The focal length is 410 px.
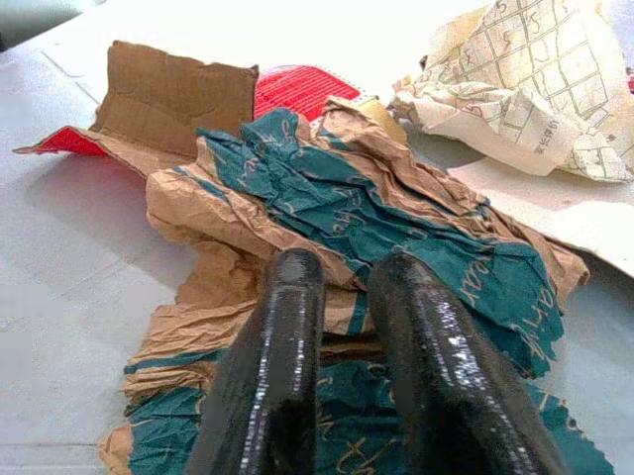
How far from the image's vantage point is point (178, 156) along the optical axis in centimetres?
18.0

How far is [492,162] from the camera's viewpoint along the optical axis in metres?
0.171

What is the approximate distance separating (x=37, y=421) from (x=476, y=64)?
201 mm

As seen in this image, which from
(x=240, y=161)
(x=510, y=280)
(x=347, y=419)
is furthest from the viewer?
(x=240, y=161)

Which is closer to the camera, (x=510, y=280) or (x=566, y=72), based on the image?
(x=510, y=280)

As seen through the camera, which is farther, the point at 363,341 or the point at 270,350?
the point at 363,341

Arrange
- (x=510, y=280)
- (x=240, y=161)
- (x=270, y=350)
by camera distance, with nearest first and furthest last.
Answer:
(x=270, y=350) < (x=510, y=280) < (x=240, y=161)

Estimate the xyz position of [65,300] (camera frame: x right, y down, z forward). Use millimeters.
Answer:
(-85, 21, 133)

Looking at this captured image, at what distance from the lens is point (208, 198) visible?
130 mm

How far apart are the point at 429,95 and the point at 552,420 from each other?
5.68 inches

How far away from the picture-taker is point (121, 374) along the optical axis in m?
0.111

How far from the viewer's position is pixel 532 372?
105mm

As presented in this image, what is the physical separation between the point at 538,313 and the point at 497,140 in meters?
0.083

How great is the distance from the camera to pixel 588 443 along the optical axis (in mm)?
86

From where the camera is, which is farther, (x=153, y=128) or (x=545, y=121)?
(x=153, y=128)

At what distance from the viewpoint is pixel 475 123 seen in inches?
6.70

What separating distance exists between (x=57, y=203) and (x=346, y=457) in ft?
0.534

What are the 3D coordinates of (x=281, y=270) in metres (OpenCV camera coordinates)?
(-0.009, 0.007, 0.091)

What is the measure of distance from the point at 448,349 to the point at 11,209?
0.192 m

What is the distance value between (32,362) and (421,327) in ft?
0.372

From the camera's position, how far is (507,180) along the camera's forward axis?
0.541ft

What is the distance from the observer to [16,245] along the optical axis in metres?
0.155

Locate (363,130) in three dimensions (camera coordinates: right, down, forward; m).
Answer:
(0.015, -0.038, 0.139)
